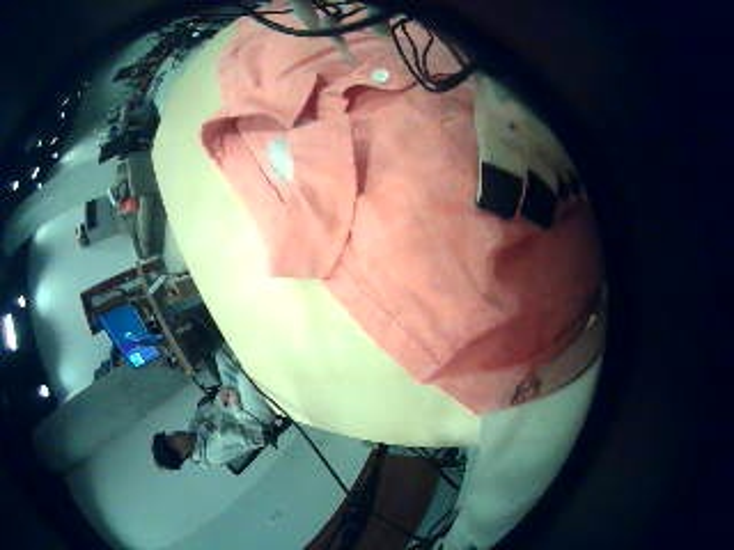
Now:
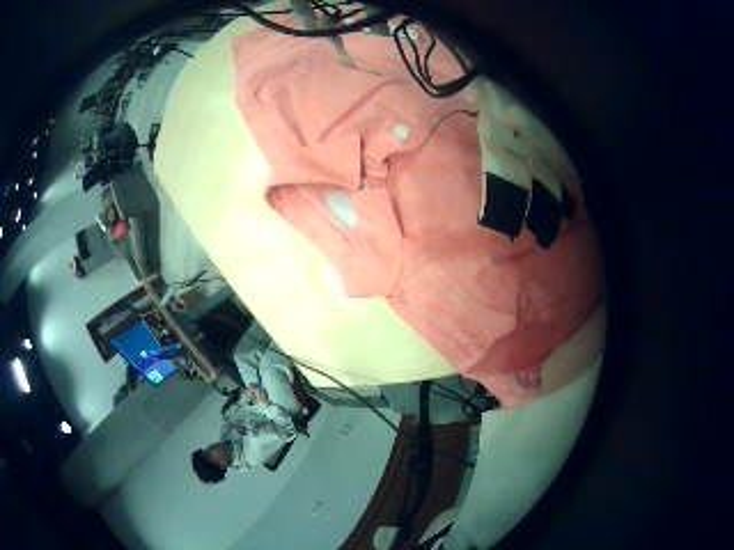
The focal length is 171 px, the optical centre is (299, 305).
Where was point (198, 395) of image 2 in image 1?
[175, 385]
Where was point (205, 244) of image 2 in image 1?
[182, 245]
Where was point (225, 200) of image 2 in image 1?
[198, 205]
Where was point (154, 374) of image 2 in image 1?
[136, 357]
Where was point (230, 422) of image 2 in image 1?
[202, 417]
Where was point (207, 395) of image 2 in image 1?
[184, 387]
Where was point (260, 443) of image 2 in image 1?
[224, 443]
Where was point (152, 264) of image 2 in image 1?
[155, 246]
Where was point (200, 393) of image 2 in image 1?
[178, 383]
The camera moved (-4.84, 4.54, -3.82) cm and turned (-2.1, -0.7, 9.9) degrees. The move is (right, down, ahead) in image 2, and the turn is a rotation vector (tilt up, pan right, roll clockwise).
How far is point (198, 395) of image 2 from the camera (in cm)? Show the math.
Match in image 1: (175, 385)
Lens distortion: too large to triangulate
Depth ≈ 190.2 cm
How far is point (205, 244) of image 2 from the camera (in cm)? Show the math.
Match in image 1: (182, 245)
Lens distortion: too large to triangulate
Depth ≈ 33.7 cm
